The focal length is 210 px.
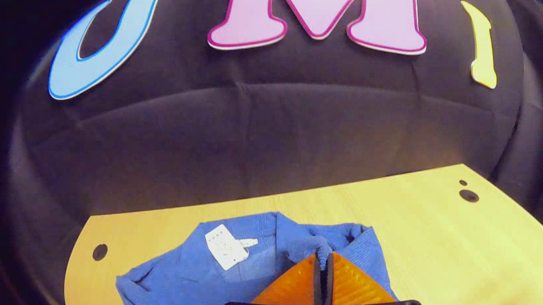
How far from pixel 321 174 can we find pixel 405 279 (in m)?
0.26

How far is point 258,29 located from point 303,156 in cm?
24.4

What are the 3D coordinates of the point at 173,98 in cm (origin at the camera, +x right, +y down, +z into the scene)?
(-15.2, -9.5, 28.7)

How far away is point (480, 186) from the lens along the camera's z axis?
12.66 inches

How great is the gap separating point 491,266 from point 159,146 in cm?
59.4

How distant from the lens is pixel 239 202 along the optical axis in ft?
1.33

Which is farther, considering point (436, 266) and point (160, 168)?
point (160, 168)

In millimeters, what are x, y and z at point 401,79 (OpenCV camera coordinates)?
(209, -152, 291)

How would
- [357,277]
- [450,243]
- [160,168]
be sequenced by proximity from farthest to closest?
[160,168] > [450,243] > [357,277]

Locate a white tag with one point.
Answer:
(225, 246)

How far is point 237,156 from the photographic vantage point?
0.35m

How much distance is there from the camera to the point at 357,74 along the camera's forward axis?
28.7 centimetres

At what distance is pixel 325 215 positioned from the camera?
350mm

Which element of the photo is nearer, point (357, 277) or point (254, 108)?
point (357, 277)

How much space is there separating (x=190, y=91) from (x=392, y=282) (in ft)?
1.38

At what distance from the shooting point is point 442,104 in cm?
30.8

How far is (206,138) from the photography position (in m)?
0.33

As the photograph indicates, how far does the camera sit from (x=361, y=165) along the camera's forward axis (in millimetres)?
380

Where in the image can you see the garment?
(190, 282)
